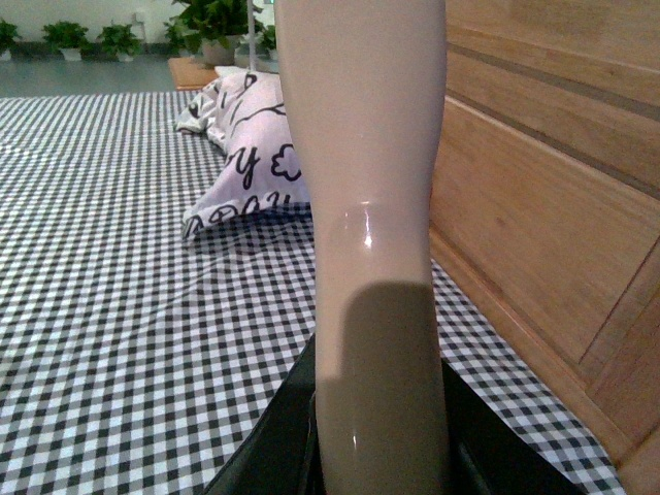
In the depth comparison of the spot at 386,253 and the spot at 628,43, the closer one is the spot at 386,253.
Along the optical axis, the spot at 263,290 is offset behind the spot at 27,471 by 21.8 centimetres.
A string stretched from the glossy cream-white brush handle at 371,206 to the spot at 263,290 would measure 52.1 centimetres.
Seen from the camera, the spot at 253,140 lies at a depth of 64.8 centimetres.
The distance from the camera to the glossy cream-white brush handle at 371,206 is 7.8 centimetres.
